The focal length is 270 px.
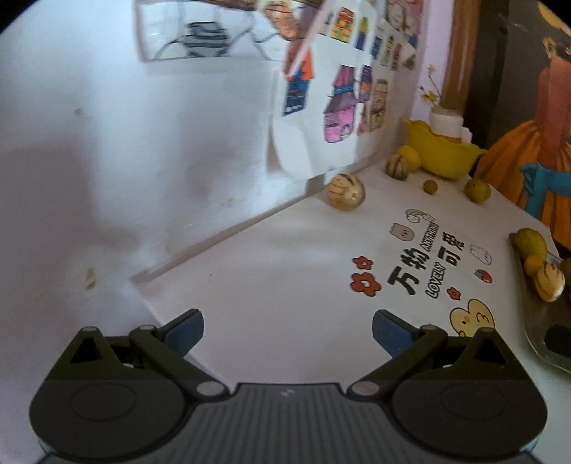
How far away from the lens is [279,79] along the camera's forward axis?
0.716 feet

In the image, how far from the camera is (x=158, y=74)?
0.439 ft

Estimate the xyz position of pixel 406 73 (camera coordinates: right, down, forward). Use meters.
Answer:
(0.268, -0.394, 0.458)

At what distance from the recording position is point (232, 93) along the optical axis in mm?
192

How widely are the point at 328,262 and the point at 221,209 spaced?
11.7 cm

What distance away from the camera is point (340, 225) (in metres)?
0.314

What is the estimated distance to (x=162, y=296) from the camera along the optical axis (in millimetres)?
193

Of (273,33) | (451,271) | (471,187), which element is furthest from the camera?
(471,187)

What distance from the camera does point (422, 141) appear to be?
498 millimetres

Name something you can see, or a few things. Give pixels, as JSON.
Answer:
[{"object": "tray", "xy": [535, 325]}]

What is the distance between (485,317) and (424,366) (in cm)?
22.0

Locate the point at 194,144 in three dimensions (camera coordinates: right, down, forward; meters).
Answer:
(-0.074, -0.083, 0.191)

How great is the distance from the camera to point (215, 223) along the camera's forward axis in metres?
0.254

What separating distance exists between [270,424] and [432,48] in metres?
0.831

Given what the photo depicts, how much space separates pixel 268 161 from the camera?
0.886 ft

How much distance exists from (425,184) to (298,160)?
11.70 inches

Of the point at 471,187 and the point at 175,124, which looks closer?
the point at 175,124

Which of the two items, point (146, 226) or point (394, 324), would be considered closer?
point (394, 324)
